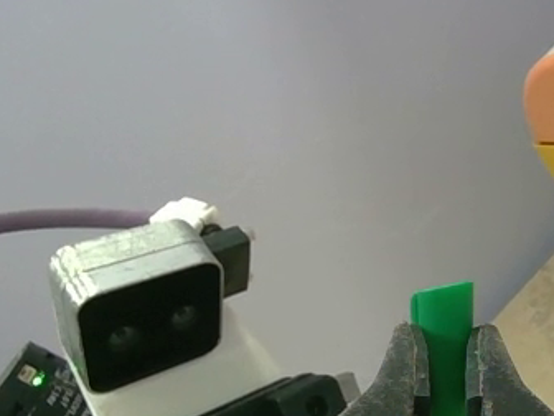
camera to the surface at <33, 61> distance pls
Measure in centimeters. -> Somewhere near 66.2 centimeters.
Estimate how far from the lens the surface at <177, 339> is. Measure in centimeters. -> 22.7 centimeters, roughly.
Along the optical axis, what's the offset from the surface at <190, 278> to the surface at <22, 184>? Measure in centimeters. -> Estimated 45.8 centimeters.
How far from the camera would you say the surface at <368, 146> is? Measure in centimeters. -> I'd say 73.1 centimeters.
How far does the camera sit from the surface at <370, 180>? Measure in centimeters. -> Looks like 73.7 centimeters.
How far does the camera sit from the surface at <249, 134>? Measure in centimeters. -> The depth is 70.6 centimeters.
So how far is the surface at <249, 134> from the surface at <22, 184>? Measure in centimeters. -> That's roughly 19.5 centimeters.
If you measured straight from the surface at <33, 61> to the surface at <177, 339> with a ruler, what would you get? Measure in centimeters. -> Straight line: 49.1 centimeters.
